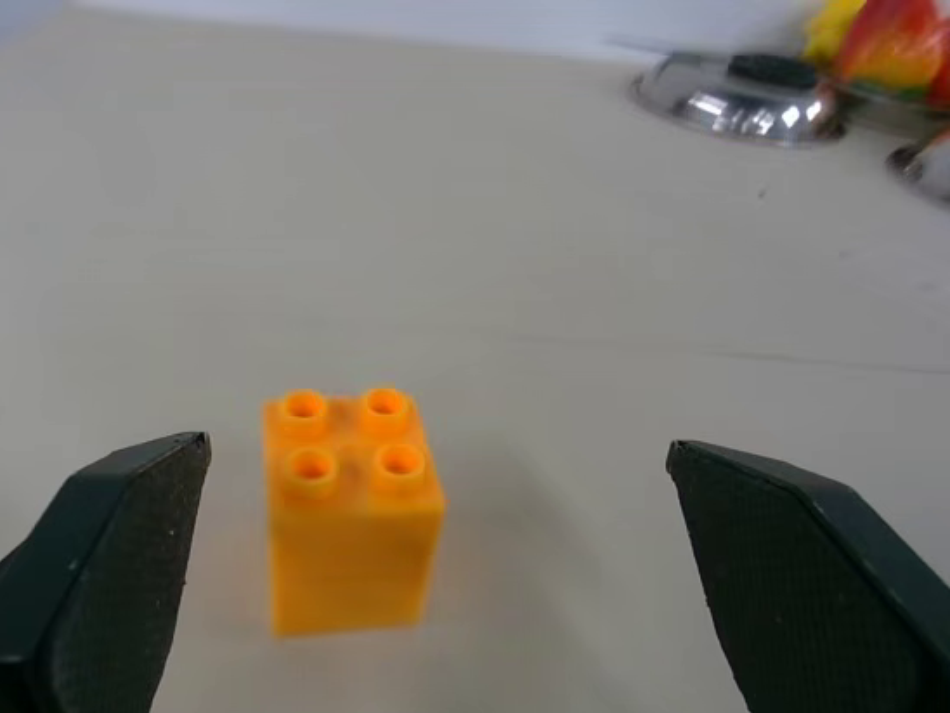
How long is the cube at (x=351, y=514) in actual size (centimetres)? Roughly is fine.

About 5 centimeters.

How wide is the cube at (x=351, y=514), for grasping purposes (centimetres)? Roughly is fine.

About 3 centimeters.

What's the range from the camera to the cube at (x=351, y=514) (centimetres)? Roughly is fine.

About 12 centimeters.

